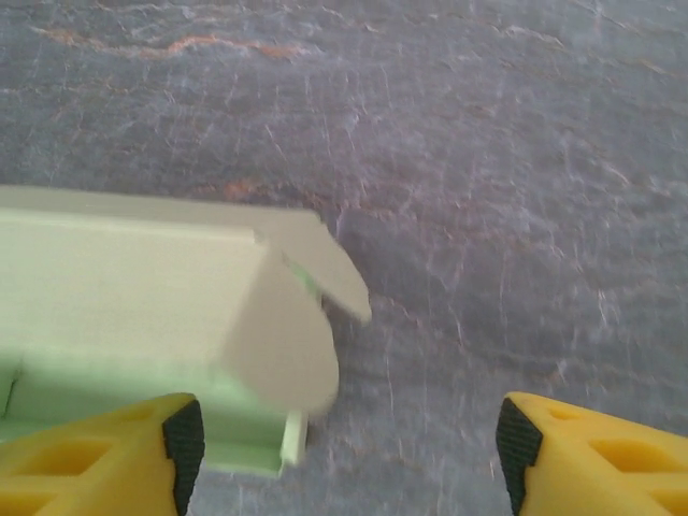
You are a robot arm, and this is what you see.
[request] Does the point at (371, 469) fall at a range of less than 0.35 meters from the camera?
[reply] yes
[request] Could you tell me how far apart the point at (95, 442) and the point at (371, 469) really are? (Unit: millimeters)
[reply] About 152 millimeters, straight-line.
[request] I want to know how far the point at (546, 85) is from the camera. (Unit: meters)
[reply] I'd say 0.264 meters.
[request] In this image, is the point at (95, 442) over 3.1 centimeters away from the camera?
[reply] yes
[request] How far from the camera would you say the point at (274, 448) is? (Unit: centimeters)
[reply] Around 19.3 centimeters.
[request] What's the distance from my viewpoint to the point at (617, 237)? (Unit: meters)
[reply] Maybe 0.233 meters.
